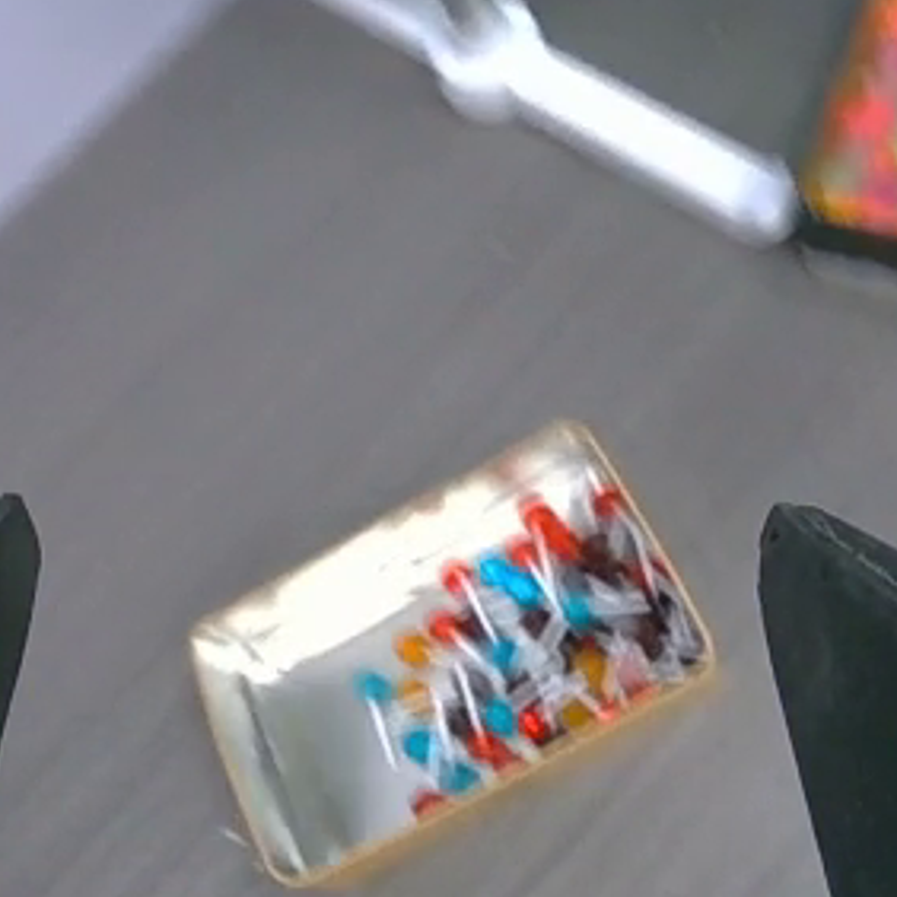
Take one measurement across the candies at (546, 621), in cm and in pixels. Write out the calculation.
Physical span ≈ 13.9 cm
Opposite edges: (369, 714), (656, 564)
Apparent span = √((656 - 369)² + (714 - 564)²) = 324 px
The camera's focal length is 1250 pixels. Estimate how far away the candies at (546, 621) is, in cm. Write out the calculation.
Distance from the camera = focal length × physical span / apparent span = 1250 × 13.9 / 324 = 53.6 cm
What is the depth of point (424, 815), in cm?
48.6
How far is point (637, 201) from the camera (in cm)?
59.9
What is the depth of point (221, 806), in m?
0.542
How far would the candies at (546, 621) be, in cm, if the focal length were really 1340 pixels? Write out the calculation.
Distance from the camera = focal length × physical span / apparent span = 1340 × 13.9 / 324 = 57.5 cm
